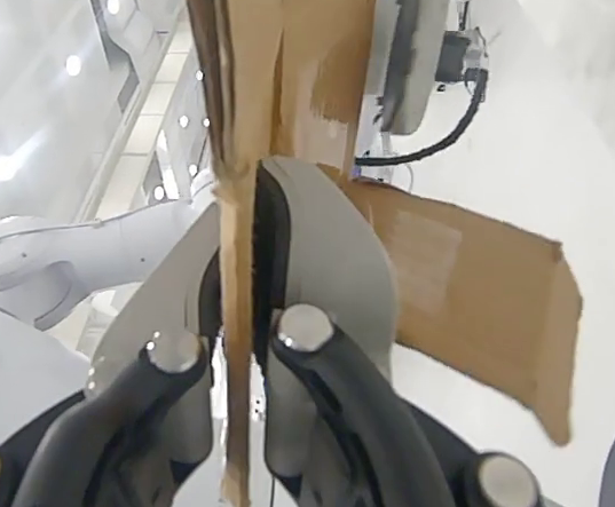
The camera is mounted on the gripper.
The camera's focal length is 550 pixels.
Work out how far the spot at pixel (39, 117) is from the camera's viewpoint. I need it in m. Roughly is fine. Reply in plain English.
Roughly 5.1m from the viewpoint.
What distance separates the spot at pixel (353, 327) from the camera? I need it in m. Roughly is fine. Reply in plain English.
Roughly 0.1m from the viewpoint.
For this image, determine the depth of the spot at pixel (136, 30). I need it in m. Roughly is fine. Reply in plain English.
6.2m, roughly.
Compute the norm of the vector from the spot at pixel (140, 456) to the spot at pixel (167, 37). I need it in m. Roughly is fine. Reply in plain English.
Around 7.2m, point to point.
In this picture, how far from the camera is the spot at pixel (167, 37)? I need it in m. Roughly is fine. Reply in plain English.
Maybe 6.5m.
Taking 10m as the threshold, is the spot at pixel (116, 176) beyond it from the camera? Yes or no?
no
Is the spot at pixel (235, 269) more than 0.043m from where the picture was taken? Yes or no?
yes
